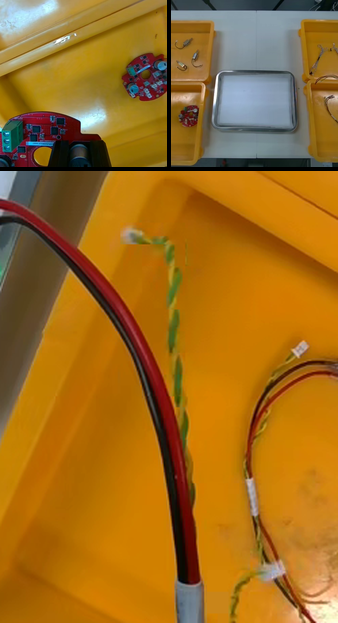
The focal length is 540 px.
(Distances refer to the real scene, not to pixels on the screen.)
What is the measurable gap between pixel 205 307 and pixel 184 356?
2.8cm

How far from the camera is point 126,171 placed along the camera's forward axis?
18.7cm

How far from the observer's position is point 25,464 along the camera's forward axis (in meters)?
0.246

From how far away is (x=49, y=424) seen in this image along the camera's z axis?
9.47 inches

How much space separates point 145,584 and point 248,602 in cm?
6.6

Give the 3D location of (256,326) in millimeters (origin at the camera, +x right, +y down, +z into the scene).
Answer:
(43, -35, 263)

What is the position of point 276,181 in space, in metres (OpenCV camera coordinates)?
(0.036, -0.073, 0.178)

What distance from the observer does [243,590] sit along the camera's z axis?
12.87 inches

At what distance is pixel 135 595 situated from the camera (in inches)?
13.73

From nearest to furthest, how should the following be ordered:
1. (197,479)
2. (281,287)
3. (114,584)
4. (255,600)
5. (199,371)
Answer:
(281,287), (199,371), (197,479), (255,600), (114,584)

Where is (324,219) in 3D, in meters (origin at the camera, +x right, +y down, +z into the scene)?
(0.053, -0.061, 0.180)

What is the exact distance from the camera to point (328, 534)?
299mm

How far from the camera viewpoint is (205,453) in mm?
296

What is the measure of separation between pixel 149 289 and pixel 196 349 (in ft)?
0.126

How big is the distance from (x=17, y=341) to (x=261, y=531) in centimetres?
17.5

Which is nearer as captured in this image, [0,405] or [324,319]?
[324,319]

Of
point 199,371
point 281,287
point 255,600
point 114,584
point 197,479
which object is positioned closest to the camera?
point 281,287

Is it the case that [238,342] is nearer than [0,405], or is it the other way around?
[238,342]

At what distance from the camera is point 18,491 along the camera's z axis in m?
0.261

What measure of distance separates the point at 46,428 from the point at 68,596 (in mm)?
168

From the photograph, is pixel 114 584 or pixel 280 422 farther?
pixel 114 584

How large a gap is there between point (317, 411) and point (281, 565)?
0.328 feet

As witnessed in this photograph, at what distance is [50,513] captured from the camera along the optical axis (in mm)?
338
